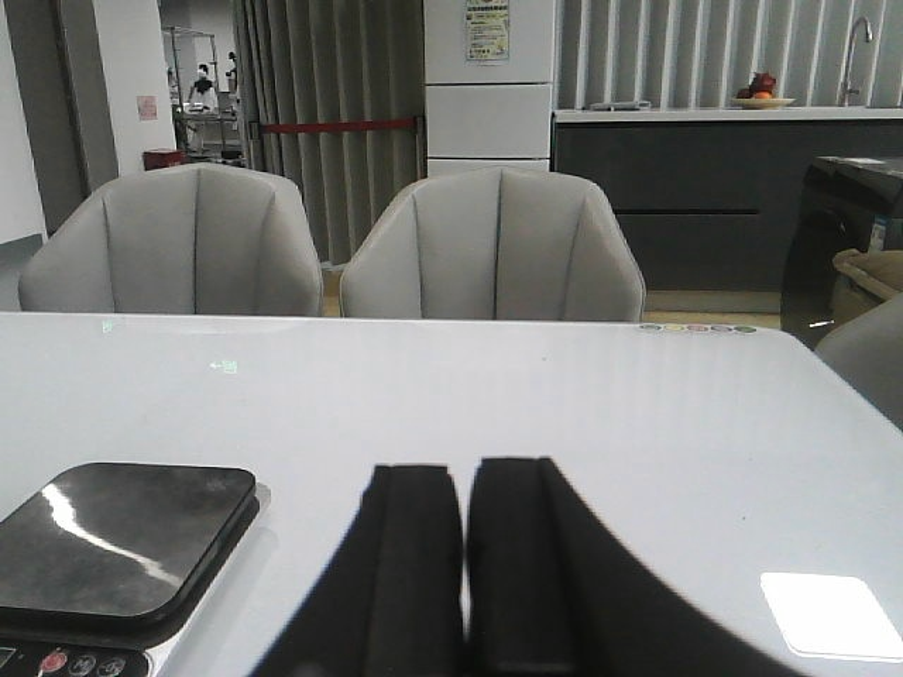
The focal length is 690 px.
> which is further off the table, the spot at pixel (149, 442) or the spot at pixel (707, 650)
the spot at pixel (707, 650)
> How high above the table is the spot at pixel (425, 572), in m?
0.220 metres
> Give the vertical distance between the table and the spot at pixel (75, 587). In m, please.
0.037 metres
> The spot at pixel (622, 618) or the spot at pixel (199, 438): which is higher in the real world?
the spot at pixel (622, 618)
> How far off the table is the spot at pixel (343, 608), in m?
0.223 metres
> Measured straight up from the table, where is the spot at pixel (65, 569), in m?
0.037 metres
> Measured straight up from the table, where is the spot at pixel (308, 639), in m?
0.223 metres
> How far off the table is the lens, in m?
0.281 metres
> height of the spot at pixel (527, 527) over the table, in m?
0.217 metres
